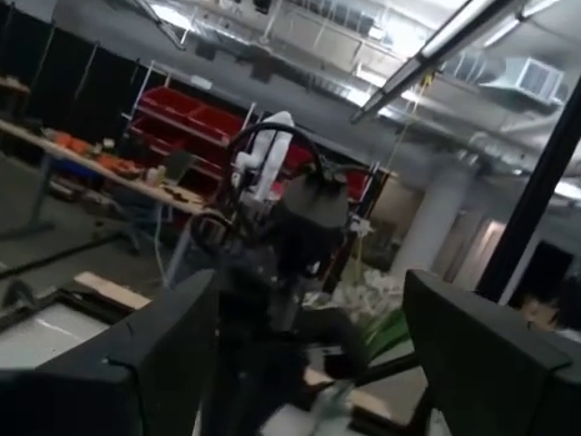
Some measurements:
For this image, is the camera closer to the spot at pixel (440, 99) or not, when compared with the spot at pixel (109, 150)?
No.

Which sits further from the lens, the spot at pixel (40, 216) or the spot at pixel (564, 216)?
spot at pixel (564, 216)

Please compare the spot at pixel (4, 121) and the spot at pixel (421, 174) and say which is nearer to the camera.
spot at pixel (4, 121)

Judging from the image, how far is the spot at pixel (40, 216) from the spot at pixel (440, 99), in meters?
4.09

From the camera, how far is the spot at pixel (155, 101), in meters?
3.60

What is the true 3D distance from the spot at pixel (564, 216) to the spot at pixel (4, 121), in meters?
5.73

